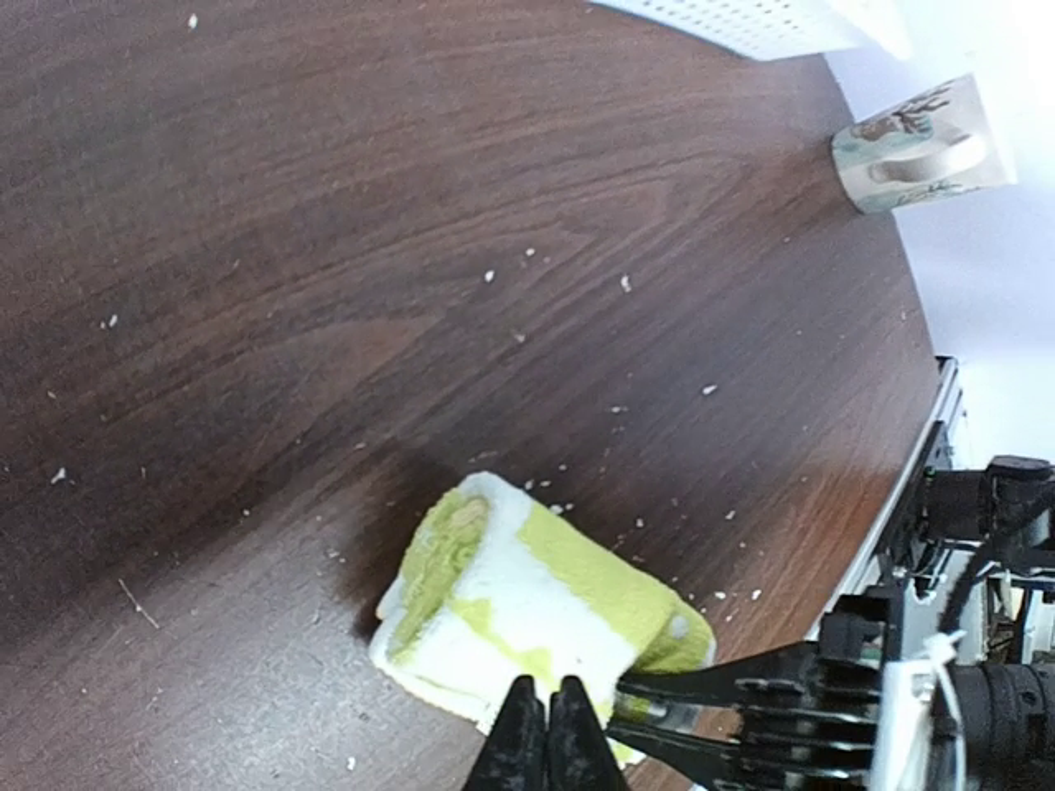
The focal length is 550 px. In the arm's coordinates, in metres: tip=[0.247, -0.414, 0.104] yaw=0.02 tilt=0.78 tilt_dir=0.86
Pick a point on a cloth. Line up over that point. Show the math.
Cloth: at (503, 594)
Spot straight below the gripper: (433, 631)
Gap right in the picture ≈ 0.018 m
Gap up in the picture ≈ 0.011 m
Picture right, in the arm's axes = (cos(yaw), sin(yaw)) = (cos(0.02), sin(0.02)) = (1.000, 0.020)
Picture up, in the arm's axes = (-sin(yaw), cos(yaw)) = (-0.020, 1.000)
Move = gap right × picture right + gap up × picture up = 0.018 × (1.000, 0.020) + 0.011 × (-0.020, 1.000) = (0.018, 0.011) m
Goal = tip + move = (0.247, -0.414) + (0.018, 0.011) = (0.265, -0.403) m
Distance to move = √(0.018² + 0.011²) = 0.021 m
Lined up already (within 0.02 m)? 0.021 ≥ 0.02, so no
